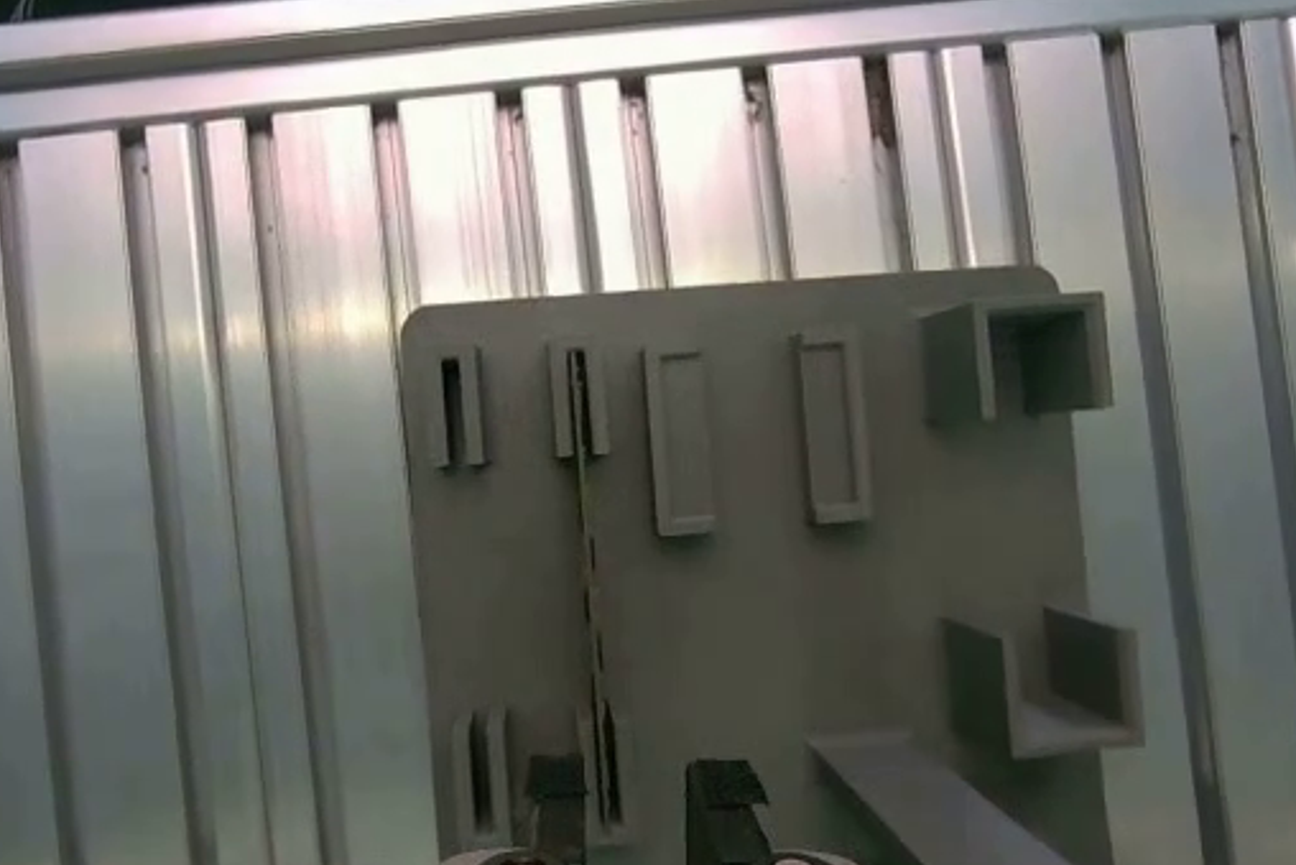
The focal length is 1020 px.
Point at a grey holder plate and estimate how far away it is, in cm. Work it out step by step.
Pixel: (832, 621)
Endpoints: (428, 662), (1086, 602)
Apparent size = sqrt((1086 - 428)^2 + (662 - 602)^2) = 661 px
Actual size: about 20.4 cm
Depth = focal length * actual size / apparent size = 1020 * 20.4 / 661 = 31.5 cm
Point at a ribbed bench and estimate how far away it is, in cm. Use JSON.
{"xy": [93, 544], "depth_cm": 31.1}
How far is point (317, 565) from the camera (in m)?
0.314
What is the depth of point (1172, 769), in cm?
31.8
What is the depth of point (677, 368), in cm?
30.3
